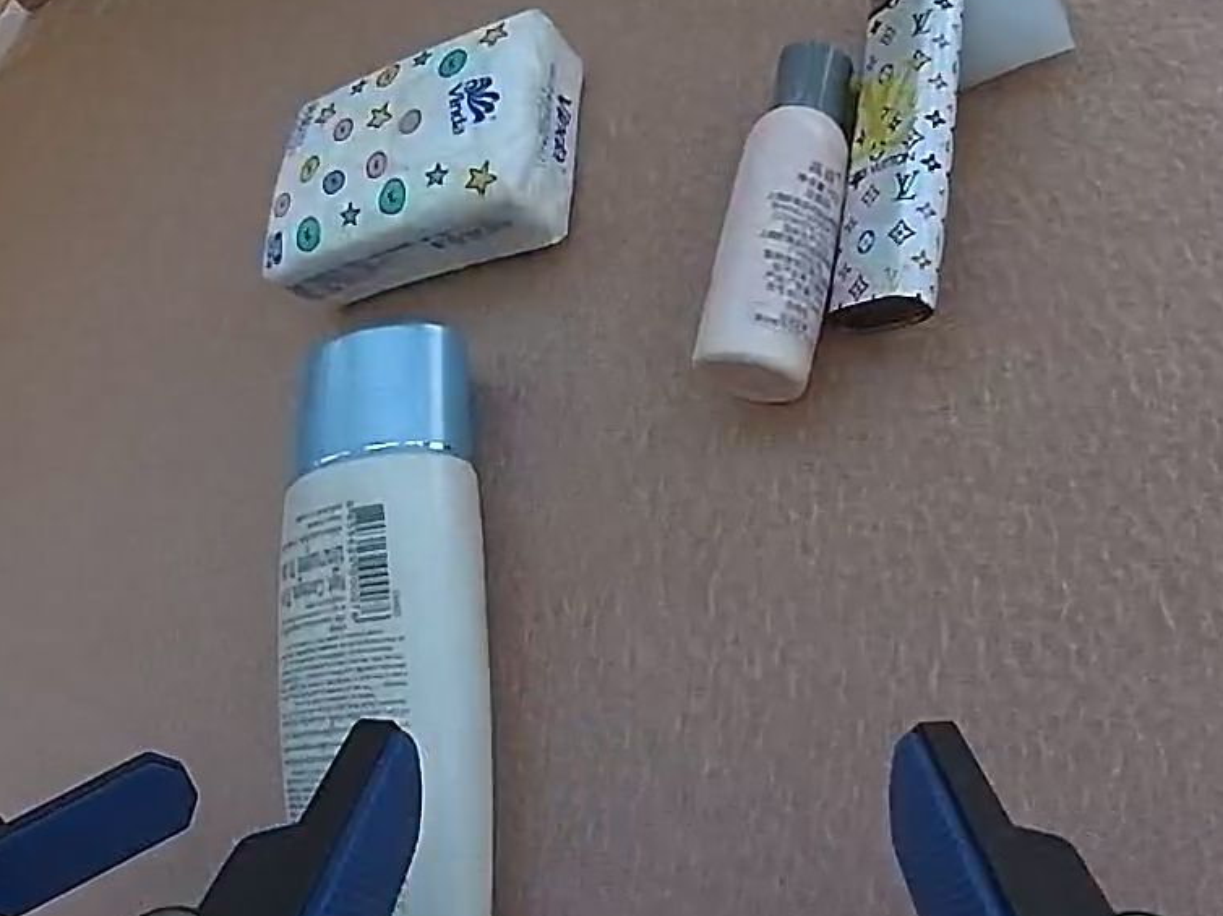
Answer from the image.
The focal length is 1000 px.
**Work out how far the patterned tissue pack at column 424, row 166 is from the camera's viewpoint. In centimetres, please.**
20.2 cm.

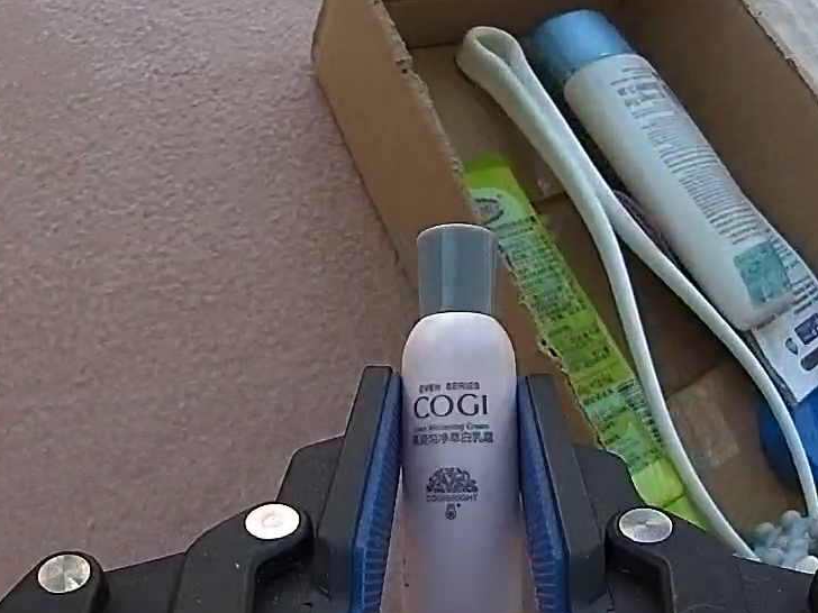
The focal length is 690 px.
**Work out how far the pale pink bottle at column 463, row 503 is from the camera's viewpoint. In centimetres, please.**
10.6 cm.

